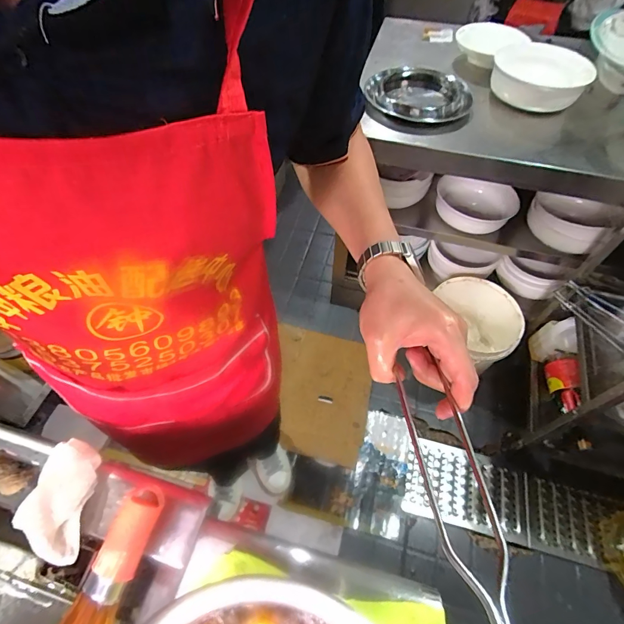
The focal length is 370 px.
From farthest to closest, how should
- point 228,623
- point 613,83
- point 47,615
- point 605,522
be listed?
point 605,522 → point 613,83 → point 47,615 → point 228,623

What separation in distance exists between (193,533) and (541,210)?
1.270m

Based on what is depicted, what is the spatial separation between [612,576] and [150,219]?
154.5 cm

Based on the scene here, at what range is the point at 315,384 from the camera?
1.441 metres

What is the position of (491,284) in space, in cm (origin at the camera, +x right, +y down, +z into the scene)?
(63.8, -9.6, 131.3)

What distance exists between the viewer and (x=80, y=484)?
18.37 inches

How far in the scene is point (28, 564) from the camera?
492mm

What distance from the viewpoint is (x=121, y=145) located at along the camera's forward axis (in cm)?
19.5

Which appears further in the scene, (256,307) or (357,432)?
(357,432)

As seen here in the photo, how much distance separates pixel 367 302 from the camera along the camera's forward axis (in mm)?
316

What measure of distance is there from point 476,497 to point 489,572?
0.208m

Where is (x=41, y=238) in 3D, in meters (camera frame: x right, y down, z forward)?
(-0.159, -0.043, 0.217)

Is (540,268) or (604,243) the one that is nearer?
(604,243)

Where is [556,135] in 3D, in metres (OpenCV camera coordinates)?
(0.653, -0.471, 0.990)

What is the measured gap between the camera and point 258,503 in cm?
116.9

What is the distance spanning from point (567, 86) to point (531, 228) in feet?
1.299

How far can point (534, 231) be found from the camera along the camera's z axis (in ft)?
3.944

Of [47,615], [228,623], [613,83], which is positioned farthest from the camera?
[613,83]

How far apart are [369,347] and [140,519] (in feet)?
1.167

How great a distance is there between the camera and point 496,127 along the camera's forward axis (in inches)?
40.14

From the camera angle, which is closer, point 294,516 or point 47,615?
point 47,615

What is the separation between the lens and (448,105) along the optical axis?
1.031 m

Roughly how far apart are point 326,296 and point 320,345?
0.246m
